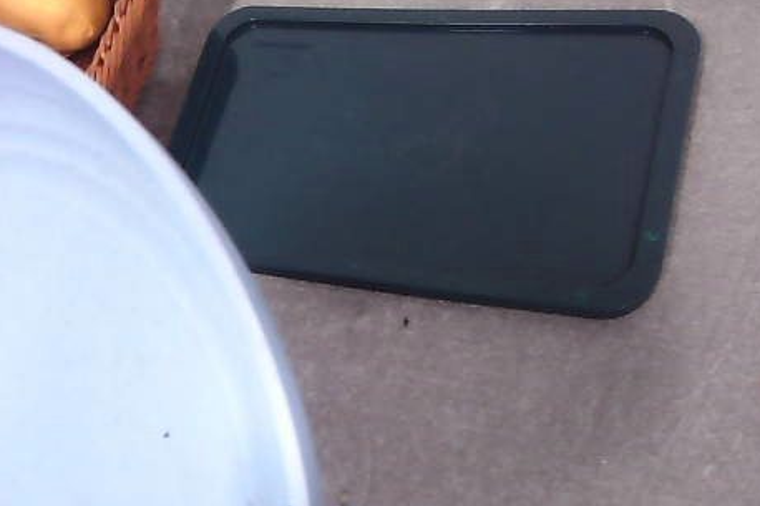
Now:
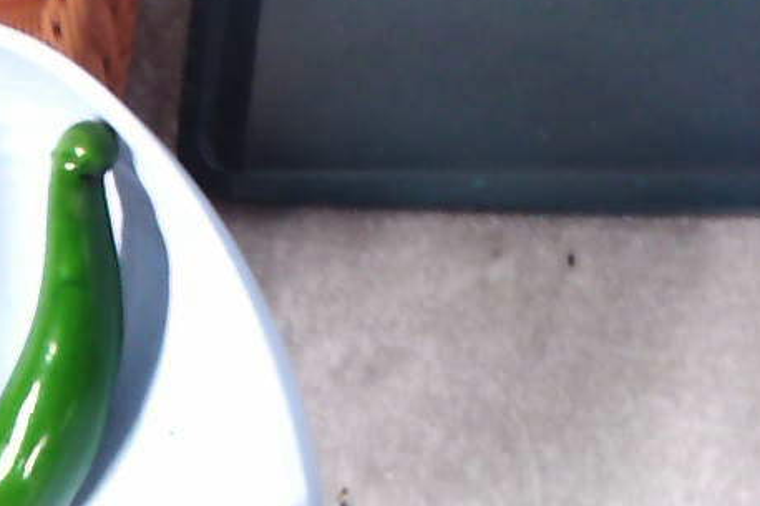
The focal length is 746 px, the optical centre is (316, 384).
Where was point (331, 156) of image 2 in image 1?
[258, 239]
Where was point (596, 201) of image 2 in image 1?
[424, 287]
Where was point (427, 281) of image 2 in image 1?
[312, 325]
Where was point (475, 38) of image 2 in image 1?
[362, 185]
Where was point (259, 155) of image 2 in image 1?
hidden
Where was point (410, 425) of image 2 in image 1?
hidden
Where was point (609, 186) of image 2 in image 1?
[432, 279]
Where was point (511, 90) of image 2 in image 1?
[380, 217]
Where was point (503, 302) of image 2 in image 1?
[361, 343]
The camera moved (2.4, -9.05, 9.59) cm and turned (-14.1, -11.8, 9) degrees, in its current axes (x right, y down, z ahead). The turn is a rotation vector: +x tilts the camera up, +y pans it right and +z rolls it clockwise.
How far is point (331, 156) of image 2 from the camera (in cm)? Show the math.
In image 1: (258, 239)
Lens distortion: small
Corrected for the turn = (258, 239) rotated by (14.1, 11.8, -9) degrees = (375, 34)
Disparity in y = 34 - 156 = -122 px
Pixels from centre = 34 - 384 = -350 px
Depth = (focal length × move down - pixels from centre × move ahead) / disparity = (746 × (-9.05) - (-350) × 9.59) / (-122) = (-6751.3 - (-3356.5)) / (-122) = -3394.8 / (-122) = 27.8 cm
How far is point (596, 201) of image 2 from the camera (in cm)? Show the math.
In image 1: (424, 287)
Lens distortion: small
Corrected for the turn = (424, 287) rotated by (14.1, 11.8, -9) degrees = (567, 48)
Disparity in y = 48 - 201 = -153 px
Pixels from centre = 48 - 384 = -336 px
Depth = (focal length × move down - pixels from centre × move ahead) / disparity = (746 × (-9.05) - (-336) × 9.59) / (-153) = (-6751.3 - (-3222.24)) / (-153) = -3529.06 / (-153) = 23.1 cm
